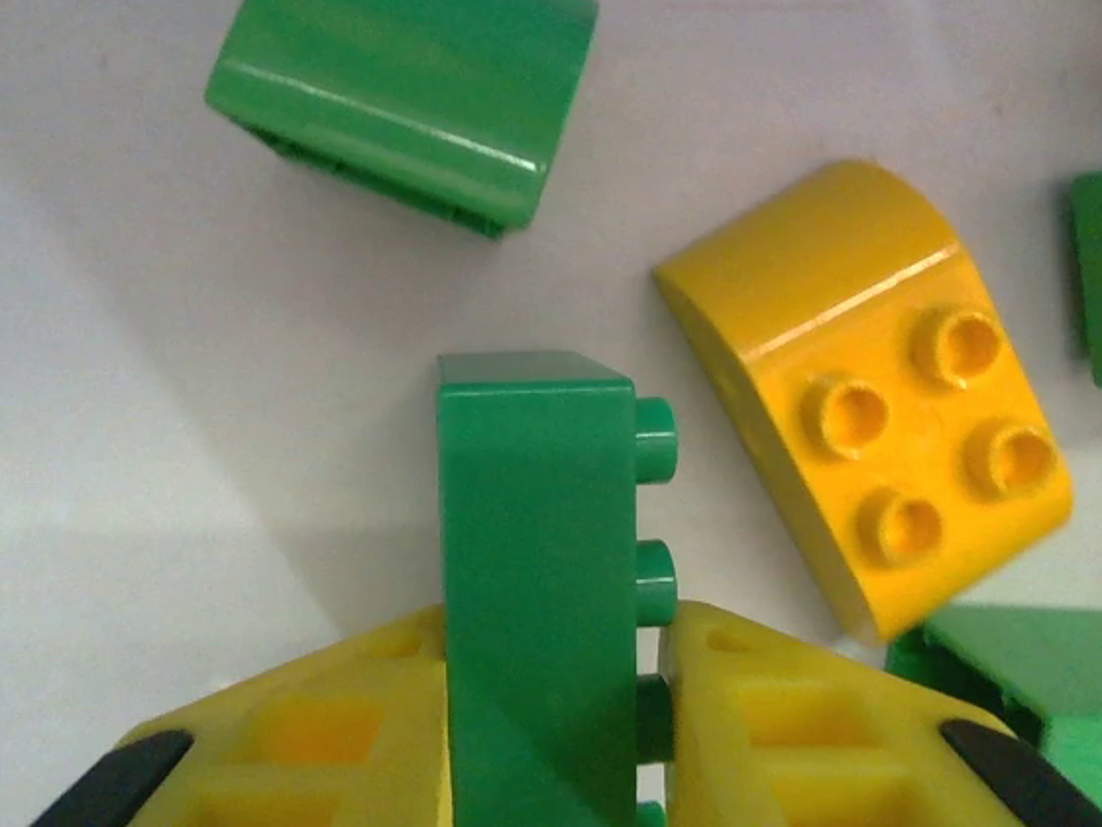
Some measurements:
Two claims: the green lego at (x=403, y=59) is to the left of the yellow brick at (x=835, y=311), or the green lego at (x=403, y=59) is to the right of the yellow brick at (x=835, y=311), from the camera's view. Which direction appears in the true claim: right or left?
Answer: left
With the least rotation, the arm should get the yellow brick at (x=835, y=311) off the edge of the image. Should the camera yaw left or right?
Answer: left
